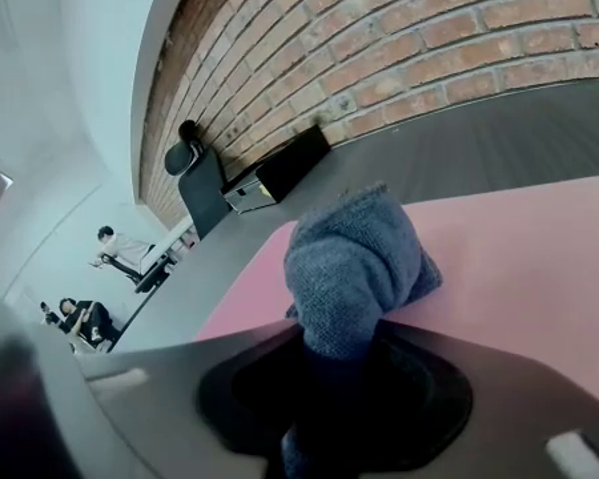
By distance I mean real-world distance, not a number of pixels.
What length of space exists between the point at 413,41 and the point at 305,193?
0.371 metres

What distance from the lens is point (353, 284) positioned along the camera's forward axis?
8.0cm

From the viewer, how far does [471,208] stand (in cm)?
12.1

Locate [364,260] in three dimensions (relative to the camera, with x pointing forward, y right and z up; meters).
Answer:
(0.084, 0.028, -0.009)

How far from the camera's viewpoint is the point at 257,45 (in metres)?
0.407

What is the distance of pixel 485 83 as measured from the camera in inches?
8.22

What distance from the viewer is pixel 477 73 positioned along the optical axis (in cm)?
20.7

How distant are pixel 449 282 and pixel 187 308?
35.2 centimetres

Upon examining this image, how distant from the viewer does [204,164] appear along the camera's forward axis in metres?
0.782

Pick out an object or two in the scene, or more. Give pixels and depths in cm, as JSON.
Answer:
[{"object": "cloth", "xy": [352, 252], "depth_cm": 8.6}]

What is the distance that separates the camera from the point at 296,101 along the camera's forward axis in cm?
48.2

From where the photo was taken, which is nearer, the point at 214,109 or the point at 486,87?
the point at 486,87

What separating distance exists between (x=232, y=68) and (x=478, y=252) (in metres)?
0.752

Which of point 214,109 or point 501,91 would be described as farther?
point 214,109

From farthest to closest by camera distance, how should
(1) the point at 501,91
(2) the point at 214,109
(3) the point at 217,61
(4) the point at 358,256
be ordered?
(2) the point at 214,109, (3) the point at 217,61, (1) the point at 501,91, (4) the point at 358,256

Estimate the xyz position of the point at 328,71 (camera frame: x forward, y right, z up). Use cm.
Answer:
(37.5, 5.2, 39.2)

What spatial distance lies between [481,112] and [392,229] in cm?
33.6

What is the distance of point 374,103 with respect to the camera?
373 mm
